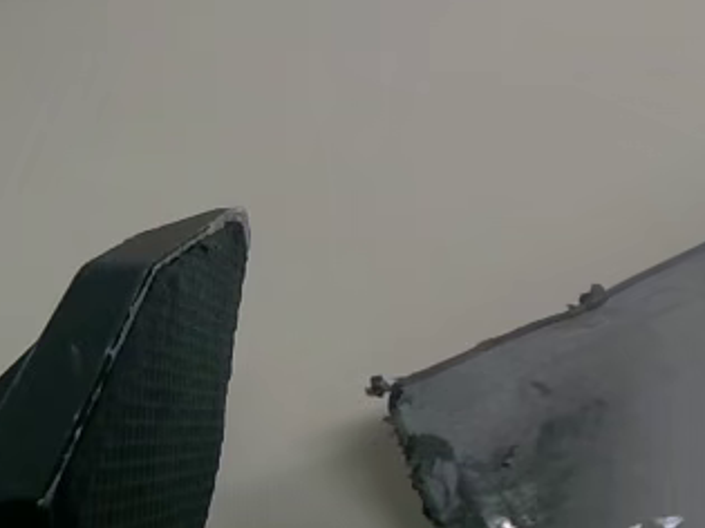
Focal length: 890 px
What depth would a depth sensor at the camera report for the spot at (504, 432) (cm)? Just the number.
13.4
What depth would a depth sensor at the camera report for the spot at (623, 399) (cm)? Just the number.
13.5
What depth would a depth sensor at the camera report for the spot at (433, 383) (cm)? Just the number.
13.7
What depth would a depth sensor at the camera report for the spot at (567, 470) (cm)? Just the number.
13.2
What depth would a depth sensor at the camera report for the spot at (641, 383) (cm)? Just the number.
13.6
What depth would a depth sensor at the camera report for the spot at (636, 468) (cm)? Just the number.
13.0
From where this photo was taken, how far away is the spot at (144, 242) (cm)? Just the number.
8.8
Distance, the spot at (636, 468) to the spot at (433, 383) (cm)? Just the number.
3.2
